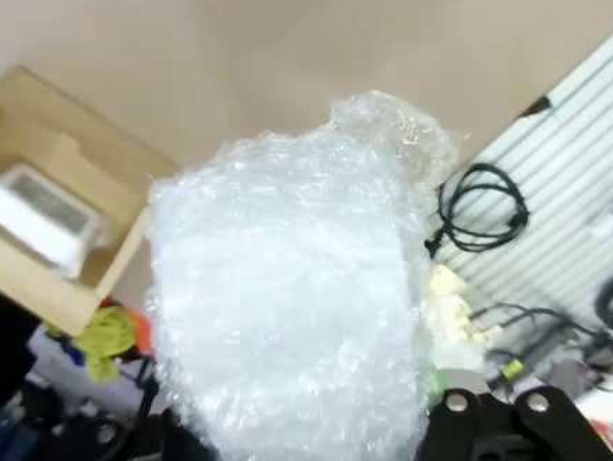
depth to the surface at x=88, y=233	59.2cm
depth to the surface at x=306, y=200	9.3cm
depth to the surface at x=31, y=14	47.7cm
